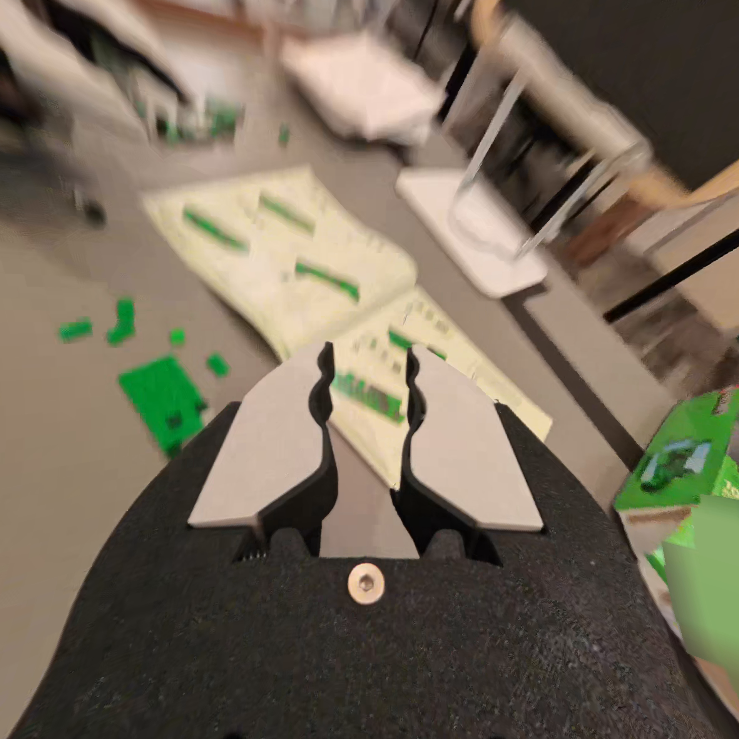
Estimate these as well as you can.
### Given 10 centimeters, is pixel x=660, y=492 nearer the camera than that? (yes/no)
no

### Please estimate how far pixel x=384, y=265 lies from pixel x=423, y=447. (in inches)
I'd say 10.3 inches.

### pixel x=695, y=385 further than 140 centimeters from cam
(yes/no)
yes

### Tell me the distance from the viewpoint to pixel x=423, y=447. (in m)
0.079 meters, roughly.

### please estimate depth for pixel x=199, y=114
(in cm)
Roughly 33.3 centimeters from the viewpoint.

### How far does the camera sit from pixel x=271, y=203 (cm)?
Close to 31.5 centimeters.

